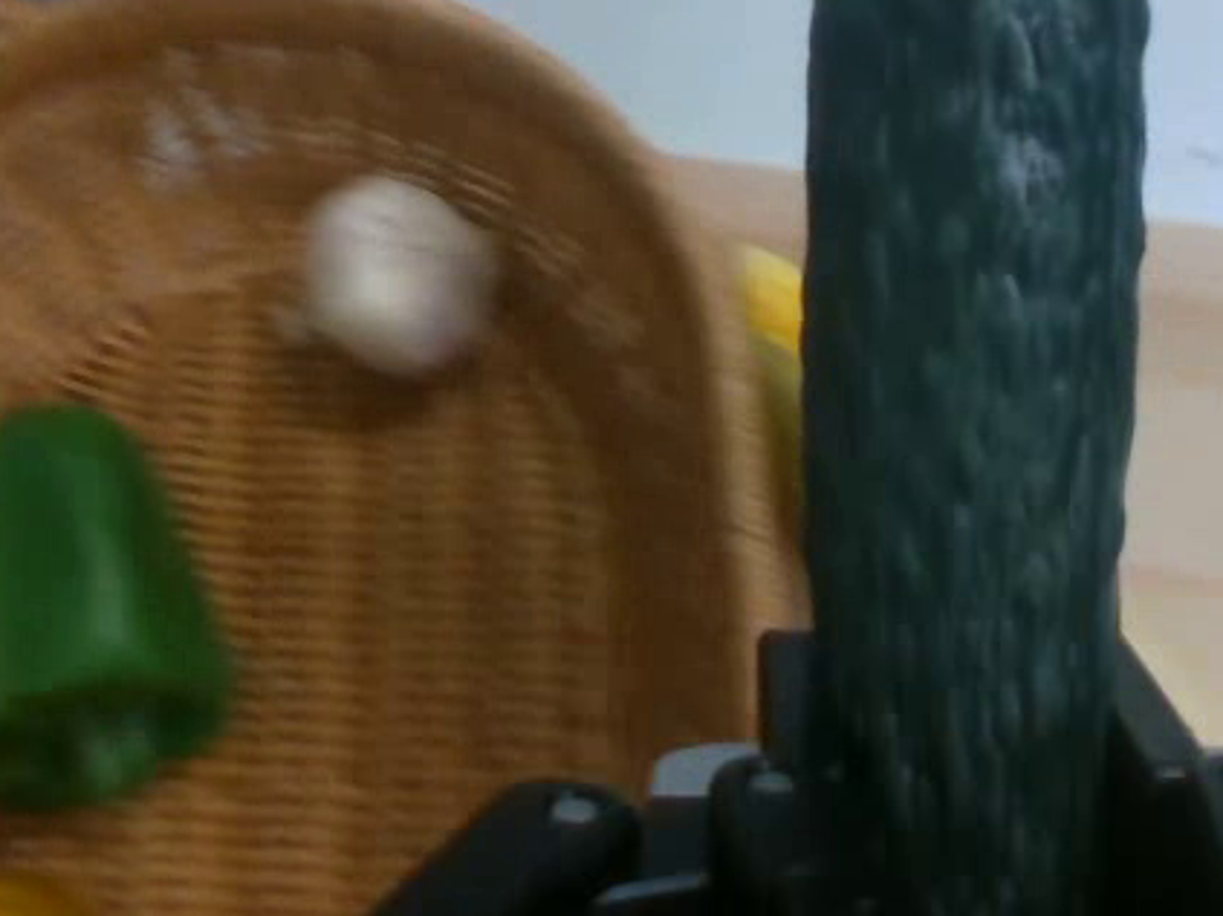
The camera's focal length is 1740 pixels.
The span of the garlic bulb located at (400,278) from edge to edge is 48 millimeters.
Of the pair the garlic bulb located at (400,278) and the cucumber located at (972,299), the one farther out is the garlic bulb.
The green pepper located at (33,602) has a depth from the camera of 373 millimeters.
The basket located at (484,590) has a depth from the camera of 425 millimeters.
